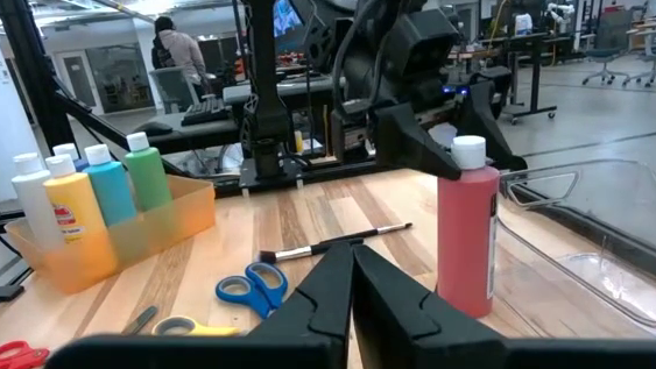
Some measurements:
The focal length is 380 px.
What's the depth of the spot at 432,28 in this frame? 12.5 in.
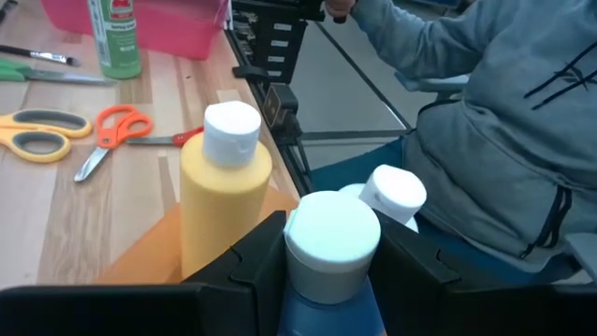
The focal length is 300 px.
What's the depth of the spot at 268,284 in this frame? 2.8 in.
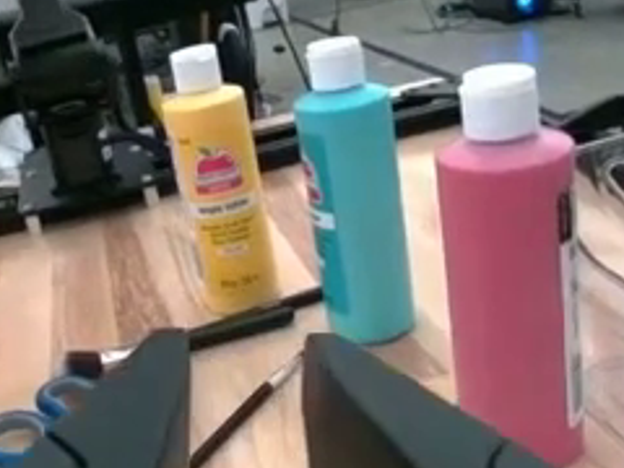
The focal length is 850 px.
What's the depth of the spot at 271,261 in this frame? 21.2 in.
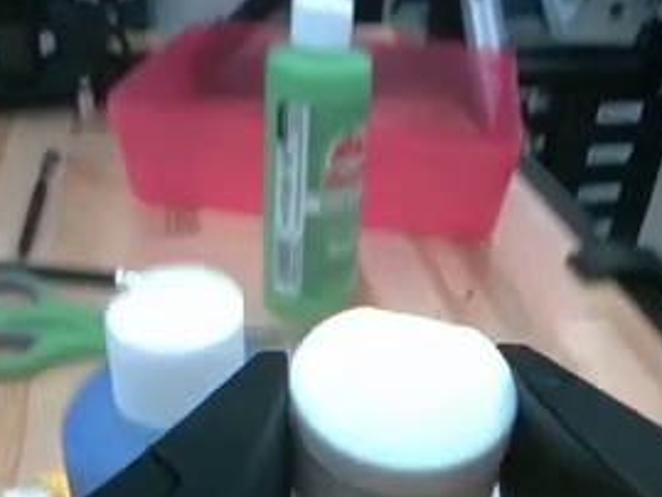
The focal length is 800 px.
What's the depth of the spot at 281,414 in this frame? 3.4 in.
